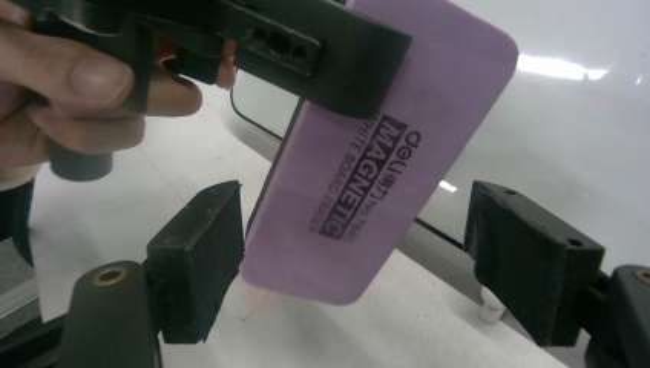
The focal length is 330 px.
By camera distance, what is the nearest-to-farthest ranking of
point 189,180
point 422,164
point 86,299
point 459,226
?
1. point 86,299
2. point 422,164
3. point 459,226
4. point 189,180

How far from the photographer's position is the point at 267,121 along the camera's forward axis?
0.940 feet

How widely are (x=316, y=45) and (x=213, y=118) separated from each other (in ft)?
1.056

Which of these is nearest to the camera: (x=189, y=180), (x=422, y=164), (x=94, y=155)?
(x=422, y=164)

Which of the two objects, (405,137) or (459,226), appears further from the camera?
(459,226)

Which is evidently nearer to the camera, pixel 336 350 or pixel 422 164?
pixel 422 164

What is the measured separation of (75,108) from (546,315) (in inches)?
6.64

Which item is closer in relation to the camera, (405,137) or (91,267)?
(405,137)

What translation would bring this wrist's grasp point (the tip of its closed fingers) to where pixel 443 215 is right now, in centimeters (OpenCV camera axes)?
(5.6, 1.1, 6.8)

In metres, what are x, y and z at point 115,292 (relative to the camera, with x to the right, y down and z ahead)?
(-0.037, 0.019, 0.059)

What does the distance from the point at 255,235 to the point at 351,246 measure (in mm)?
35

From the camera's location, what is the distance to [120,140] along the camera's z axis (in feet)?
0.471

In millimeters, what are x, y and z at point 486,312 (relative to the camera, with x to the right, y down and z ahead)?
(82, 65, 167)

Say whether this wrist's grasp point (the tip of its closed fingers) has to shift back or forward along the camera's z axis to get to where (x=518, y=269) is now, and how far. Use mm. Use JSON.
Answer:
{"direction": "back", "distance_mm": 33}

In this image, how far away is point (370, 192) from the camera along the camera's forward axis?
0.108 meters

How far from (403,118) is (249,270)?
71 mm

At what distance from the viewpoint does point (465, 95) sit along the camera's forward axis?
0.095m

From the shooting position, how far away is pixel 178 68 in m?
0.152

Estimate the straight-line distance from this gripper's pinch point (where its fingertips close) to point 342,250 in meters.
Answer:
0.018

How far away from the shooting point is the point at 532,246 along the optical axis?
2.93 inches

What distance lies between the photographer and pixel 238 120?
14.38 inches

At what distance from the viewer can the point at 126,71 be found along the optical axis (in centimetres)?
10.3

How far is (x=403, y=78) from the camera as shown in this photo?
3.68 inches

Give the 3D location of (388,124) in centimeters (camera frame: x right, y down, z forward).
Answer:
(1.9, -1.7, 9.9)

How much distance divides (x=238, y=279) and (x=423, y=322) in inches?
4.41

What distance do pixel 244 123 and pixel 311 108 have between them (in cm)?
27.7

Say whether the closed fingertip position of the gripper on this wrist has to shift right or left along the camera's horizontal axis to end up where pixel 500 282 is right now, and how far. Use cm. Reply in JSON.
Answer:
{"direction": "right", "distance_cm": 3.7}
